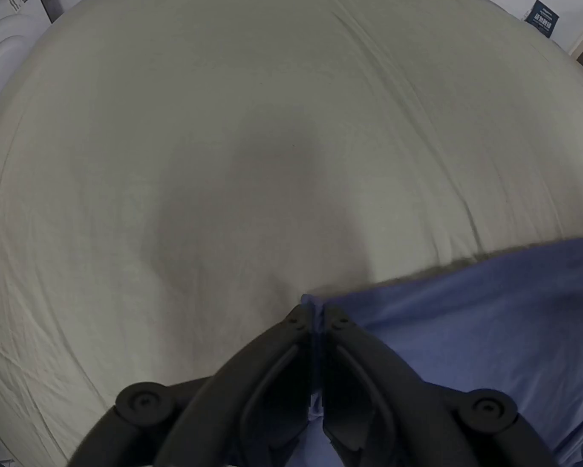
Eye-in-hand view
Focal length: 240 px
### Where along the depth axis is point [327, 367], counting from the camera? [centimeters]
8.7 cm.

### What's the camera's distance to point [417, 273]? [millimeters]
119 mm.

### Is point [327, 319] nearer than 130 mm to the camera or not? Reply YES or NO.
YES.

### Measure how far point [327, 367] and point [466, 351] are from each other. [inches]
3.7 in.

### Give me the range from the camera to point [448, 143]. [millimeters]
142 mm.

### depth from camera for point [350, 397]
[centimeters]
7.3 cm.

